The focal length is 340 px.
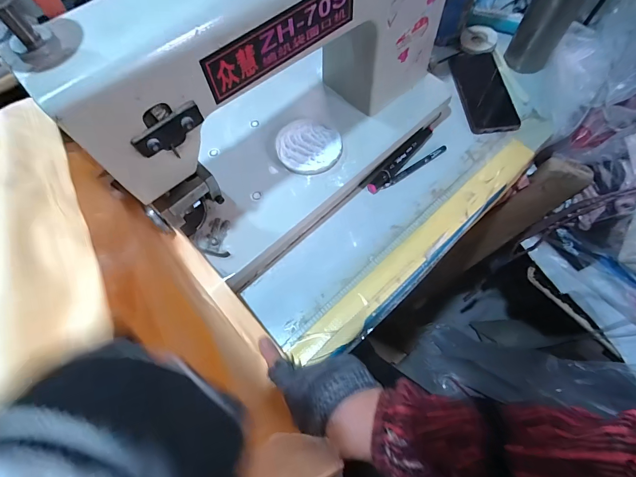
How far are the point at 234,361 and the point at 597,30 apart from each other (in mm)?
842

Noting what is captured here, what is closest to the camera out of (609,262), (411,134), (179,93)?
(179,93)

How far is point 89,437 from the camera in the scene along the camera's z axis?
88 millimetres

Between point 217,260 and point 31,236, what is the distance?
22.2cm

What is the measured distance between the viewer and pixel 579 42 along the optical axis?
592 mm

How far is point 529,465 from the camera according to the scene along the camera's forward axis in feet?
0.844

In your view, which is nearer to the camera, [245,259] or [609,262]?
[245,259]

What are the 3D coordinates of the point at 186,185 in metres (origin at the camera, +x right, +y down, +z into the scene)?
(-0.146, -0.059, 0.378)

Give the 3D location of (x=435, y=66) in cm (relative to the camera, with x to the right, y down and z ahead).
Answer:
(20.9, -30.6, 60.4)

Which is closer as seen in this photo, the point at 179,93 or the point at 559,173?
the point at 179,93

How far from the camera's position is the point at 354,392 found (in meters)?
0.322

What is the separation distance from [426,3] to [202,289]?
0.436 m

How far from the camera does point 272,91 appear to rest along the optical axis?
530mm

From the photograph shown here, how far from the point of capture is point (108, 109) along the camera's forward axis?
239 mm

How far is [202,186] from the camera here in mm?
383

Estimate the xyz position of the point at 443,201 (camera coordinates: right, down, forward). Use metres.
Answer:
(0.185, -0.055, 0.498)

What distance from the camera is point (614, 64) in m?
0.500

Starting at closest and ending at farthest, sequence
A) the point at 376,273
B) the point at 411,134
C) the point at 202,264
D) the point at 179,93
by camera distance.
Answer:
the point at 179,93
the point at 202,264
the point at 376,273
the point at 411,134

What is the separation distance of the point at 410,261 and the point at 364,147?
173mm

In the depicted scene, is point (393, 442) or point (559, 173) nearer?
point (393, 442)

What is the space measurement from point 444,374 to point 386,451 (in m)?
0.900

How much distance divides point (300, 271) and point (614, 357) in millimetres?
607

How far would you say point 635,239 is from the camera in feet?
1.777
